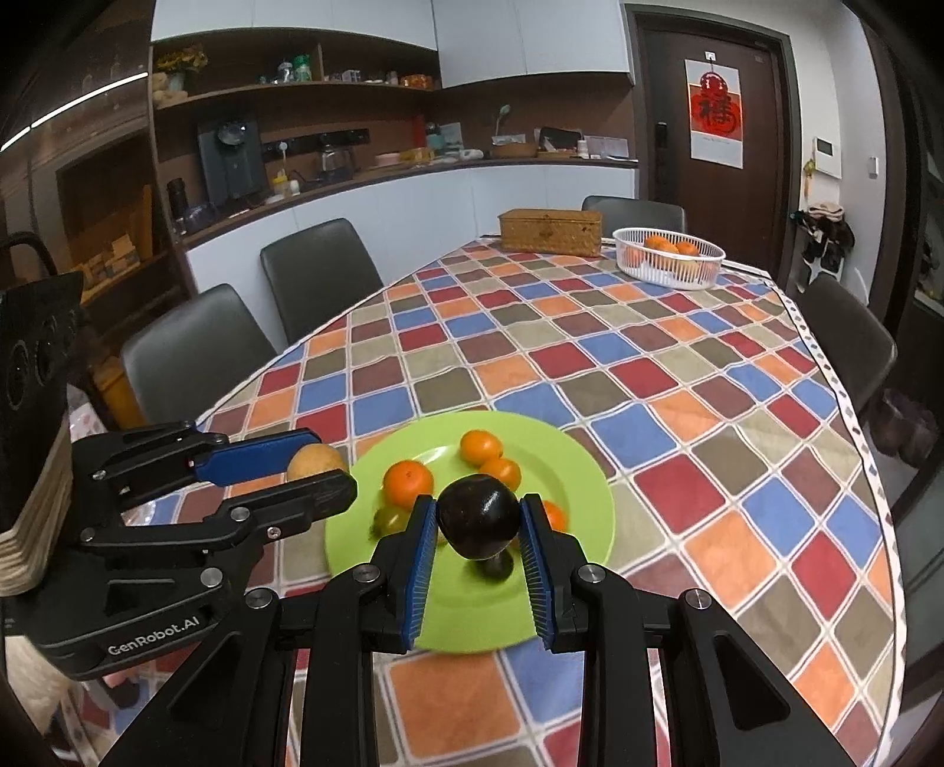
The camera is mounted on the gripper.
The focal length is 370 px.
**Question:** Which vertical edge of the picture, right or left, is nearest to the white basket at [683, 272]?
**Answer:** right

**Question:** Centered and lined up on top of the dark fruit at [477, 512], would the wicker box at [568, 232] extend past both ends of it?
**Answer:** yes

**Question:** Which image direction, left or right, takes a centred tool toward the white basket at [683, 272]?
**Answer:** right

